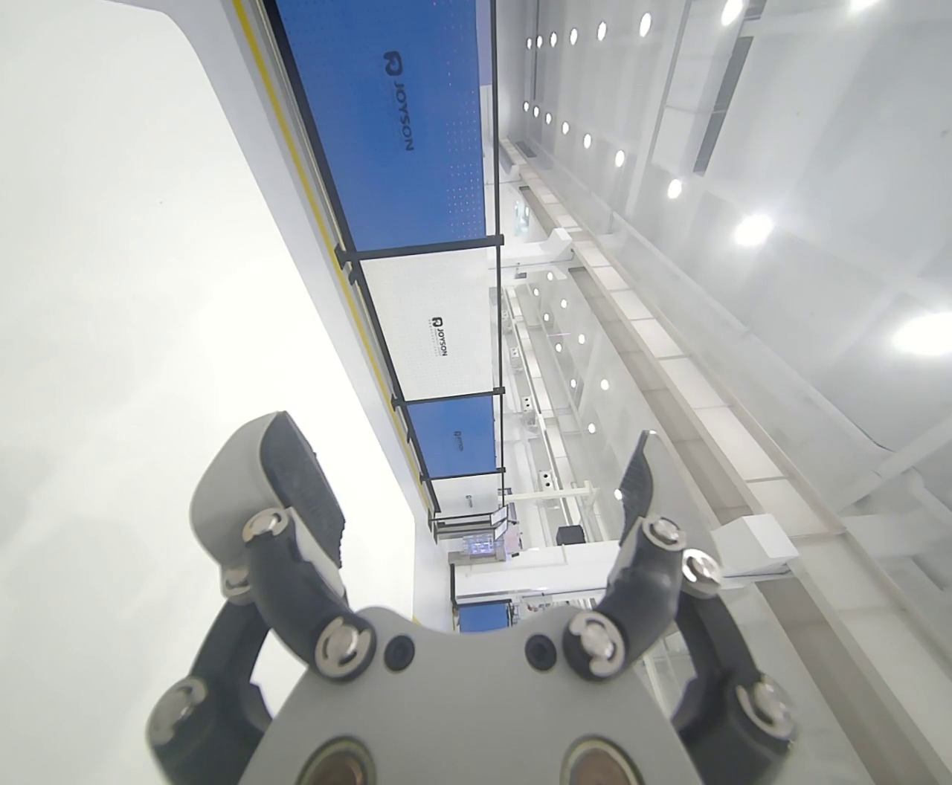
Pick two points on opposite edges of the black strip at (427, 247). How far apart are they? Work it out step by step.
Real size ≈ 81.0 cm
Edge pixels: (346, 257), (503, 239)
Size in the image = √((503 - 346)² + (257 - 239)²) = 158 px
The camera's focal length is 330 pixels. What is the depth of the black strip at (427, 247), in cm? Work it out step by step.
Distance from the camera = focal length × real size / size in the image = 330 × 81.0 / 158 = 169.2 cm
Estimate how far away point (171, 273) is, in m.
0.207
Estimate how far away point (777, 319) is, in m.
3.054
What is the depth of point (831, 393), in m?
2.798
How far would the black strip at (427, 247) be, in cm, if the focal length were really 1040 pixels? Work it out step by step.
Distance from the camera = focal length × real size / size in the image = 1040 × 81.0 / 158 = 533.2 cm
